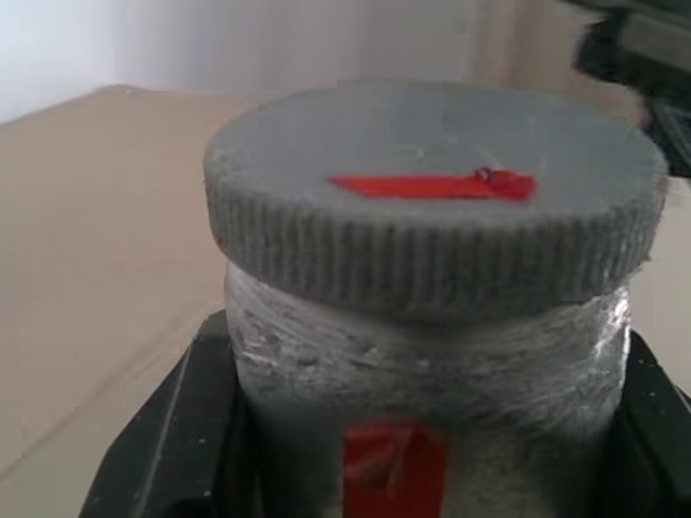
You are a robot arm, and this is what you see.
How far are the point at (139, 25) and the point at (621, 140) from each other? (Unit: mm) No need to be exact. 844 millimetres.
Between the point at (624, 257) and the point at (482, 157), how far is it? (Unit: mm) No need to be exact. 17 millimetres.
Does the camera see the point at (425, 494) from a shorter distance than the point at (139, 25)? Yes.
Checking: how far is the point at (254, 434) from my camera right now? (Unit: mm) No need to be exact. 71 millimetres.
